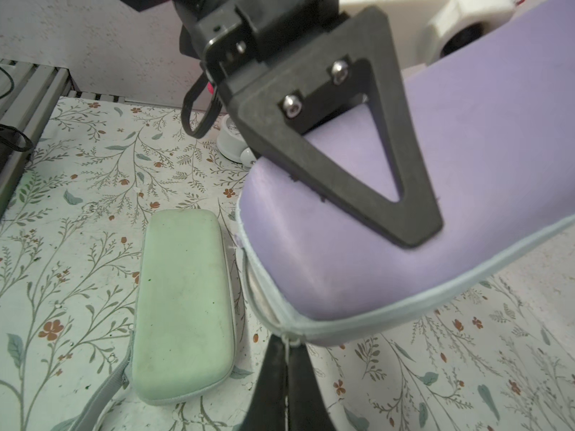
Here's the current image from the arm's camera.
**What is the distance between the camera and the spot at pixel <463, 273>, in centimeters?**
About 8.6 centimeters.

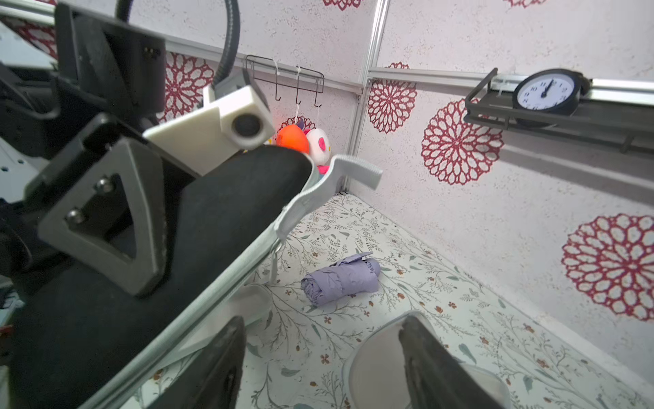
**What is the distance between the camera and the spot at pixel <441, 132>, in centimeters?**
About 64.7 centimeters.

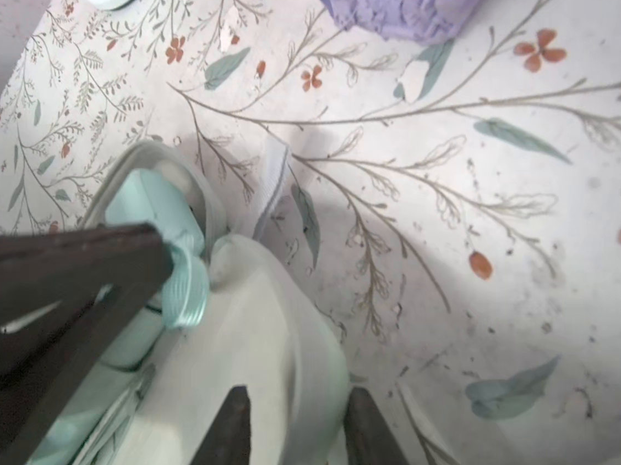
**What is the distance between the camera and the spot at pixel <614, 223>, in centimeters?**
About 10.5 centimeters.

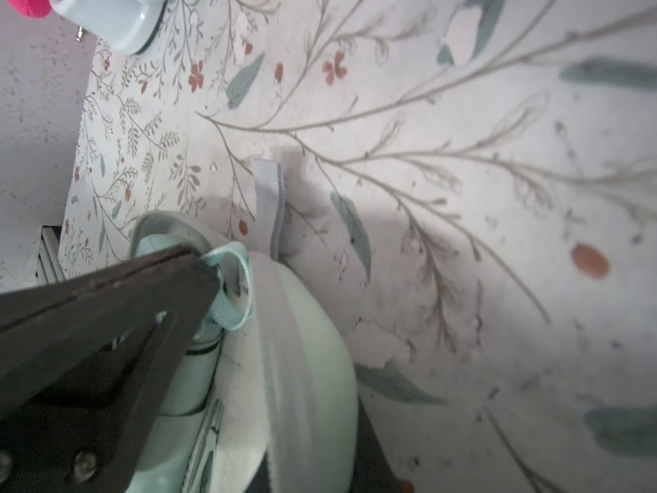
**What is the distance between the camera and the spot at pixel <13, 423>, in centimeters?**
About 6.9 centimeters.

